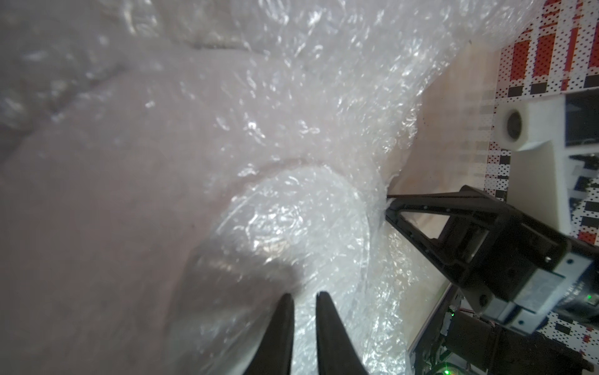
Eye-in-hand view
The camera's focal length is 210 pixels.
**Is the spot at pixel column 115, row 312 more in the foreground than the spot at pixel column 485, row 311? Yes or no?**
yes

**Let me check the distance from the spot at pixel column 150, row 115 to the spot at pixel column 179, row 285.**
5.4 cm

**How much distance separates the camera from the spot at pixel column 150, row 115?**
6.1 cm

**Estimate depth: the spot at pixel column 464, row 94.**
27.5 cm

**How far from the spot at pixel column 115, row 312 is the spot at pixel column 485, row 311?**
20.0 cm

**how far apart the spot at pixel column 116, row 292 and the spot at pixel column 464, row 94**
37.1 cm

